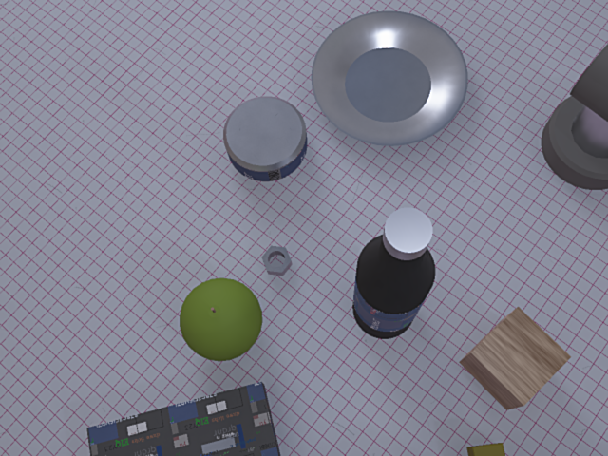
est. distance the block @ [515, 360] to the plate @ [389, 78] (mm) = 327
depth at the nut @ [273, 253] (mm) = 638
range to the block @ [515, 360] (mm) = 544
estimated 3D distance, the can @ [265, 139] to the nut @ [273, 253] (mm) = 115
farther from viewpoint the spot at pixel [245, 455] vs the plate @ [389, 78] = plate @ [389, 78]
